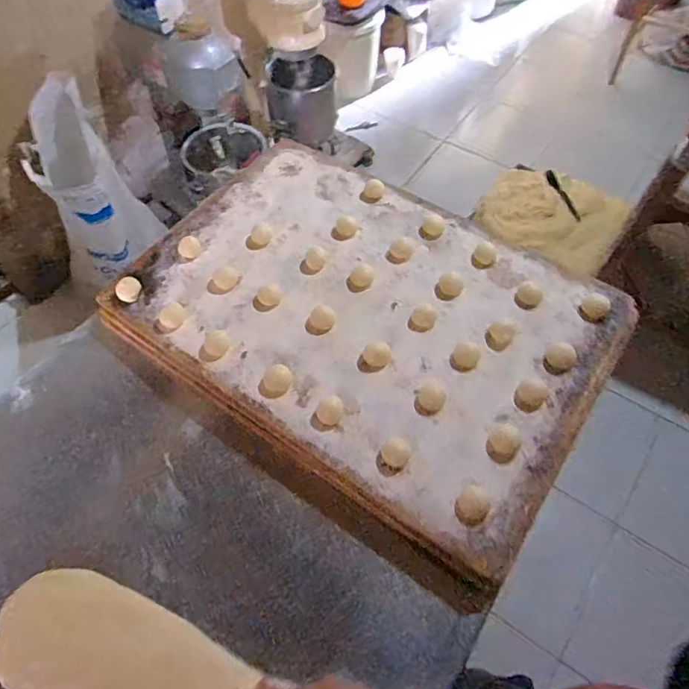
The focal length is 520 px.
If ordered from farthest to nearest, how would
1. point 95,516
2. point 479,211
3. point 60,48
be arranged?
point 479,211
point 60,48
point 95,516

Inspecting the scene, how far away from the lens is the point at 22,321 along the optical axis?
178.0 centimetres

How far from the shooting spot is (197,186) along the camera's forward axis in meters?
1.70

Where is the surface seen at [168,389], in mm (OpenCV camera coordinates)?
(-231, 59, 673)

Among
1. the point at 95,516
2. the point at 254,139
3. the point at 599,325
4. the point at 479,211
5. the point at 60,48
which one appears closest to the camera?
the point at 95,516

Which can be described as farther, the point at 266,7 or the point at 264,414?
the point at 266,7

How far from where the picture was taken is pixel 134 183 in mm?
1914

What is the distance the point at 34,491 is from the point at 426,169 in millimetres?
1968

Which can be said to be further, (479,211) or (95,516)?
(479,211)

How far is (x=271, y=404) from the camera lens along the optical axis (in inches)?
24.42

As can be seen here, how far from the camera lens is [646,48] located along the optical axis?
2.31 metres

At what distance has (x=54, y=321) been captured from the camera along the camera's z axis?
1.79 meters

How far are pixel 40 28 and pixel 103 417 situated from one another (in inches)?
55.79

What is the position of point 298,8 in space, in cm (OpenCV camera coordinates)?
(-14.6, -106.2, 162.5)

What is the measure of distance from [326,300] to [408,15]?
2.34 metres

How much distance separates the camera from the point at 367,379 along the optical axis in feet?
2.07

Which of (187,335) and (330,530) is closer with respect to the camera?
(330,530)

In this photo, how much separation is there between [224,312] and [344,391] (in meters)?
0.20

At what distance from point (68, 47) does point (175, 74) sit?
1.069 ft

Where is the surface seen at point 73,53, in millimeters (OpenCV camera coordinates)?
(-826, -886, 1551)

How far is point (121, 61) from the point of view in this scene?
1624mm

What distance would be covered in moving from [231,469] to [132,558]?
0.14m

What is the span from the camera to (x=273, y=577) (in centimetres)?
56.6
